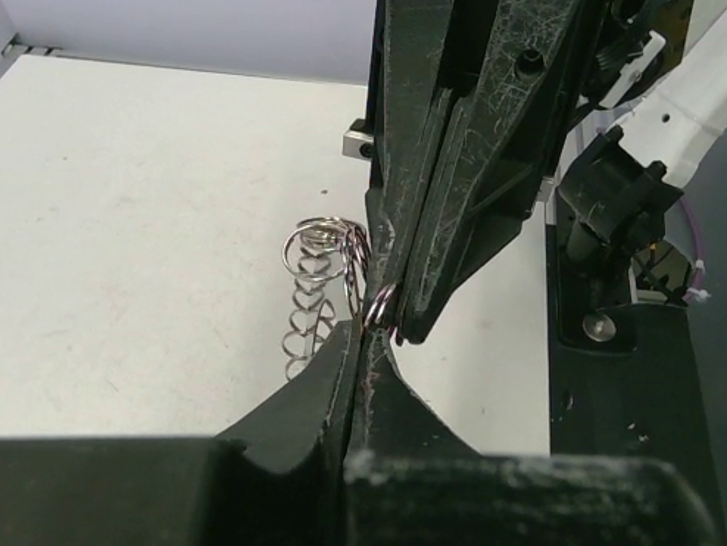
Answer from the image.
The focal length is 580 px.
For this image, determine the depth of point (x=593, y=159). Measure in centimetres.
About 47.0 centimetres
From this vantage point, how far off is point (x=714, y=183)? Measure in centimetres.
About 64.2 centimetres
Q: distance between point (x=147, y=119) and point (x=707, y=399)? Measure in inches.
About 26.4 inches
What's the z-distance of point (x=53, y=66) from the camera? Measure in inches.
About 30.4 inches
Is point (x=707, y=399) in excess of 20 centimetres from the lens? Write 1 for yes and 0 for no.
1
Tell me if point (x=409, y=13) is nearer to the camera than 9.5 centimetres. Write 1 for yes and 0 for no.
0
